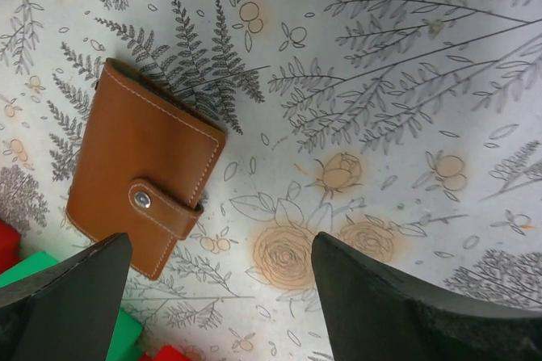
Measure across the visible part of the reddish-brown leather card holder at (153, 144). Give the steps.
True size ≈ 7.8 cm
Edges: (84, 135), (201, 214)
Size in pixels = √((201 − 84)² + (214 − 135)²) = 141 px
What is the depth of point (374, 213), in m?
0.167
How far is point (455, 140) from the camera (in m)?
0.143
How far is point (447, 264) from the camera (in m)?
0.164
